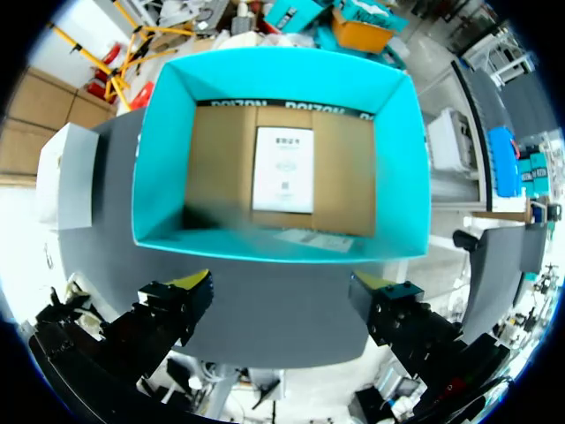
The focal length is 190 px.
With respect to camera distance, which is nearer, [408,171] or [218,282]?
[408,171]

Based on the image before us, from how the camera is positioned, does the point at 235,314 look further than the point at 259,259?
Yes

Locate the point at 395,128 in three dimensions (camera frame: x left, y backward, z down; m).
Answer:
(-0.198, -0.264, -0.142)

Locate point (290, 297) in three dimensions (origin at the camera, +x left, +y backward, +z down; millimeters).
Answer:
(-15, -352, 179)

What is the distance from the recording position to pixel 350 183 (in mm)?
346

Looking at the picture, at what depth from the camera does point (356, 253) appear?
21.4cm

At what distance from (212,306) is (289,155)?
35.5 cm

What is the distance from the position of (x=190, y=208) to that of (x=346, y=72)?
37.6cm

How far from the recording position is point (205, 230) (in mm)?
332

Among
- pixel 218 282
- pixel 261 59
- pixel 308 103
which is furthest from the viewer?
pixel 218 282

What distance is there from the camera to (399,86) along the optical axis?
0.22 metres

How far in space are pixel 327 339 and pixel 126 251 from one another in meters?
0.55

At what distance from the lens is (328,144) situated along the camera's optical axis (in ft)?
1.13

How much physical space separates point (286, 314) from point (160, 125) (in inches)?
16.67

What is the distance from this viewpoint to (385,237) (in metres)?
0.31

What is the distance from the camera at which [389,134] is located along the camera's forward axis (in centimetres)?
28.5

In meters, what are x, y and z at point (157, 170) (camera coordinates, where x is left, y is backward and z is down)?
(0.194, -0.239, -0.060)

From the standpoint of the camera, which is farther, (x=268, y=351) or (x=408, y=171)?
(x=268, y=351)

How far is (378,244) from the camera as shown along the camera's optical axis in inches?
10.87

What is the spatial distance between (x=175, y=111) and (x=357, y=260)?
36.3cm

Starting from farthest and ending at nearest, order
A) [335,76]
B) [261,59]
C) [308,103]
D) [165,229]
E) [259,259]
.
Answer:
[308,103], [165,229], [335,76], [261,59], [259,259]

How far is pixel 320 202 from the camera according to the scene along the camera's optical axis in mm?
348

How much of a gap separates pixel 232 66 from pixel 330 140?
0.23 metres
